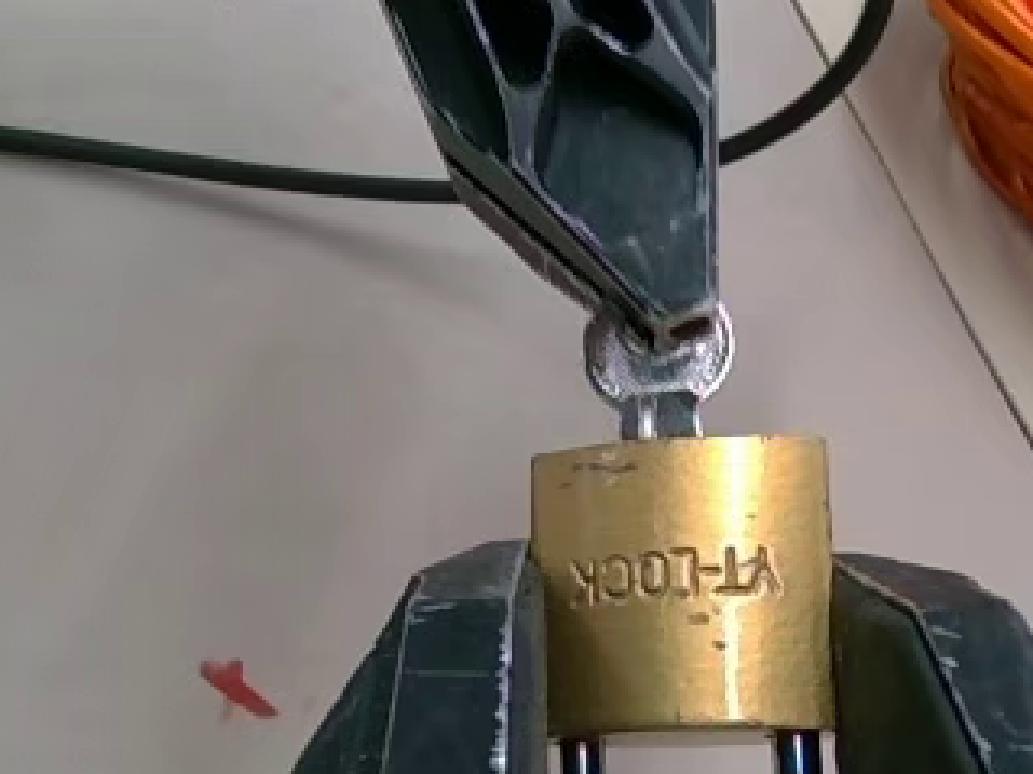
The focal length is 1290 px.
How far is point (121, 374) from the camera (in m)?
0.259
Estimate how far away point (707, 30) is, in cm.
11.5
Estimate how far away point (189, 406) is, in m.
0.260
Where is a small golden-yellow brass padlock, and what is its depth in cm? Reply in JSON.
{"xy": [678, 548], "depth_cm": 10.3}
